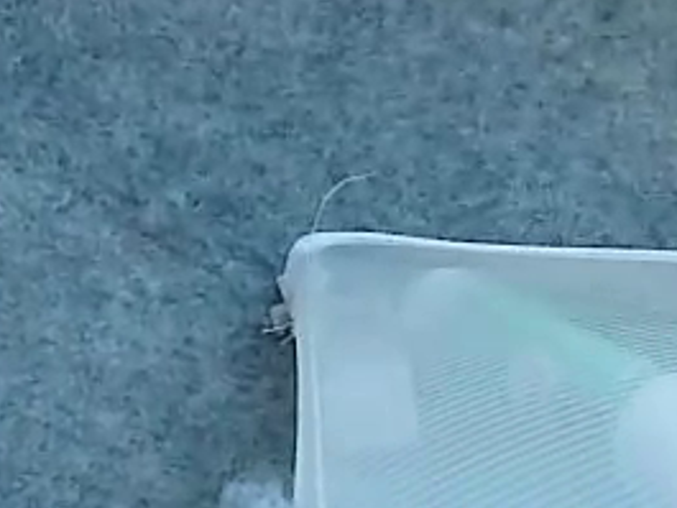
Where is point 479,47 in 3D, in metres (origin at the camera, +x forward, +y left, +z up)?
(0.308, -0.036, 0.053)

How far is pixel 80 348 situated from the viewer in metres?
0.284

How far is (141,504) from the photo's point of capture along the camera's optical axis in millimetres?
275

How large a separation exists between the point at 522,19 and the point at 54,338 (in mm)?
145

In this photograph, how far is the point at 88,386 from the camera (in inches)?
11.09

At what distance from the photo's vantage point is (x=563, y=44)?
309 mm

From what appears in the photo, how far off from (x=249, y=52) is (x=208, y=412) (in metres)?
0.093

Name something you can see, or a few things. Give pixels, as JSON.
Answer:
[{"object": "stationery", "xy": [550, 333]}]

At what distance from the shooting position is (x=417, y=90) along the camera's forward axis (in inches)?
11.97

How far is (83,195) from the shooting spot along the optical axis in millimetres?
293

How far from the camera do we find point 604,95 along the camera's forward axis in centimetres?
30.6

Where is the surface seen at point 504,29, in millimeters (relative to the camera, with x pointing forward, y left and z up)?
(309, -43, 58)

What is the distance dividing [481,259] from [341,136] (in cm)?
4.8

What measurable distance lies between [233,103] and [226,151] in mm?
13

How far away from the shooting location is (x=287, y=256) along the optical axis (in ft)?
0.957
